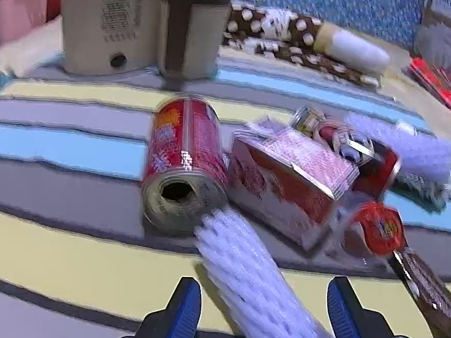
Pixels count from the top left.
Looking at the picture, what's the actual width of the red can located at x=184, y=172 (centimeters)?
Probably around 4.4 cm.
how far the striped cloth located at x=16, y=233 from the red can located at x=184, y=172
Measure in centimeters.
Straight line: 11.8 cm.
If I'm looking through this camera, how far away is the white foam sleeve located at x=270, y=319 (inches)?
5.1 in or so.
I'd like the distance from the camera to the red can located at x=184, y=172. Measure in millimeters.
Looks like 157 mm.
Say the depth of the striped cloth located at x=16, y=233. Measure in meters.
Roughly 0.148 m.
